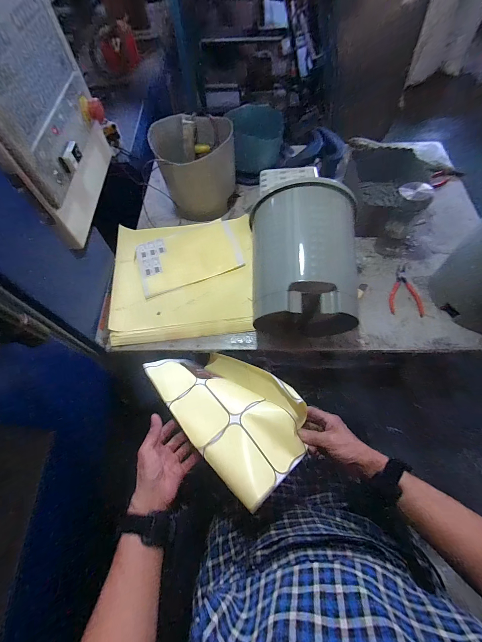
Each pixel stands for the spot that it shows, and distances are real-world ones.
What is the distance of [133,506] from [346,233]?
56.0 centimetres

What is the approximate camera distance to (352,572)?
0.801 ft

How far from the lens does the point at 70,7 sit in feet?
5.29

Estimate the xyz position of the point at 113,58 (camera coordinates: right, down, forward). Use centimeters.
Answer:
(-59.6, -122.2, 125.3)

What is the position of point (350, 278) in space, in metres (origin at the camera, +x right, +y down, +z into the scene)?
(0.210, -0.082, 0.515)

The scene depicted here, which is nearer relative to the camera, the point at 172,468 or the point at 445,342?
the point at 172,468

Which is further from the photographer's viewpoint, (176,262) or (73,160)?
(176,262)

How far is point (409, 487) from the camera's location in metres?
0.35

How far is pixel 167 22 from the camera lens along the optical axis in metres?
1.45

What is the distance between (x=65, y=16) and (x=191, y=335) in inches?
88.66

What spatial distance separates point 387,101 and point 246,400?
1.80 meters

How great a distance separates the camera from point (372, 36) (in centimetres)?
126.4

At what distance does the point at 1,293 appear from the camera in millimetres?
390

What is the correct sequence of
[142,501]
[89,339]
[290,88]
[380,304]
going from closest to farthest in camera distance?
[142,501] < [89,339] < [380,304] < [290,88]

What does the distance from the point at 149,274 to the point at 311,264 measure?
461mm

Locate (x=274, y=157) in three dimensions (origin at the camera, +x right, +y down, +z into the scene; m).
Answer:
(0.112, -0.541, 0.890)

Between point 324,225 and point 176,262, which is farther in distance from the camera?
point 176,262

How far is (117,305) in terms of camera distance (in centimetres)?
67.7

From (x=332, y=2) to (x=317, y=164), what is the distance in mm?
1008

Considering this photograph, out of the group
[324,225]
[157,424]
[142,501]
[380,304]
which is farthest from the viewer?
[380,304]

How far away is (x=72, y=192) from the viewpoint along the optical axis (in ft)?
1.77

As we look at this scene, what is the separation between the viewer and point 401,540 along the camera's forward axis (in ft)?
1.35

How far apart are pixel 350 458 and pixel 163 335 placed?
1.580 feet
